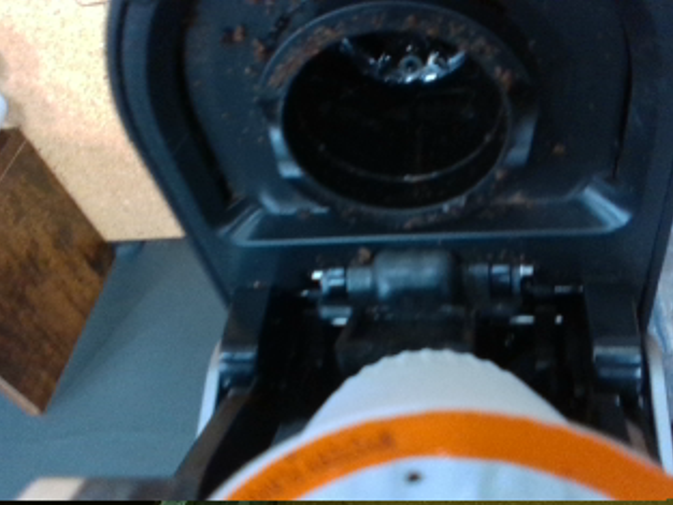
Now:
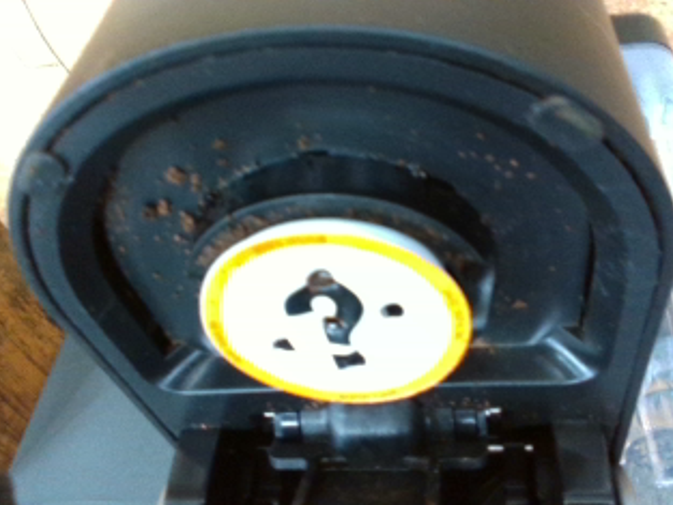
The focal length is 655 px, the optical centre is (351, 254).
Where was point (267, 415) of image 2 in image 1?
[315, 277]
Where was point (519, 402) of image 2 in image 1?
[552, 257]
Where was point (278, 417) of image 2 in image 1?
[325, 277]
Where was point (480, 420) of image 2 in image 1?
[514, 277]
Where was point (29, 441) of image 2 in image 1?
[67, 377]
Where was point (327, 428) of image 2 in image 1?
[372, 284]
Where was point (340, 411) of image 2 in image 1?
[387, 264]
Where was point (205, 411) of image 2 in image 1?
[259, 267]
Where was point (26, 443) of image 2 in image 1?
[64, 380]
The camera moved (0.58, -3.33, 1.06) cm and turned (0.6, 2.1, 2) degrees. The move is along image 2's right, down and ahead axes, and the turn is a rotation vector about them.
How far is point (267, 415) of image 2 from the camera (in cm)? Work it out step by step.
Same point in image 1: (315, 277)
Lens distortion: small
Corrected for the turn = (315, 277) rotated by (-0.6, -2.1, -2) degrees = (292, 286)
Disparity in y = 286 − 415 = -129 px
Pixels from centre = 286 − 254 = 32 px
Depth = (focal length × move down − pixels from centre × move ahead) / disparity = (655 × (-3.33) − 32 × 1.06) / (-129) = (-2181.15 − 33.92) / (-129) = -2215.07 / (-129) = 17.2 cm
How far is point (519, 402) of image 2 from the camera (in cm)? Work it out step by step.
Same point in image 1: (552, 257)
Lens distortion: small
Corrected for the turn = (552, 257) rotated by (-0.6, -2.1, -2) degrees = (526, 257)
Disparity in y = 257 − 402 = -145 px
Pixels from centre = 257 − 254 = 3 px
Depth = (focal length × move down − pixels from centre × move ahead) / disparity = (655 × (-3.33) − 3 × 1.06) / (-145) = (-2181.15 − 3.18) / (-145) = -2184.33 / (-145) = 15.1 cm
